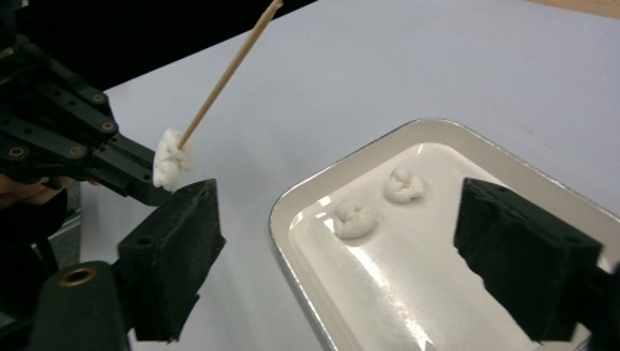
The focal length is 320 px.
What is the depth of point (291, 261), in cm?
18.4
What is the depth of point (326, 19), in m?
0.434
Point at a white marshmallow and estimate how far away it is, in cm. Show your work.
Position in the image: (173, 158)
Opposite edges: (163, 187), (181, 133)
Size in pixels = √((181 - 163)² + (187 - 133)²) = 57 px
Actual size ≈ 2.5 cm
Distance = focal length · actual size / size in pixels = 320 · 2.5 / 57 = 14.0 cm
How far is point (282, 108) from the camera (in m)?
0.311
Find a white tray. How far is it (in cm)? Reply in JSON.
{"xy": [392, 296], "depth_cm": 16.8}
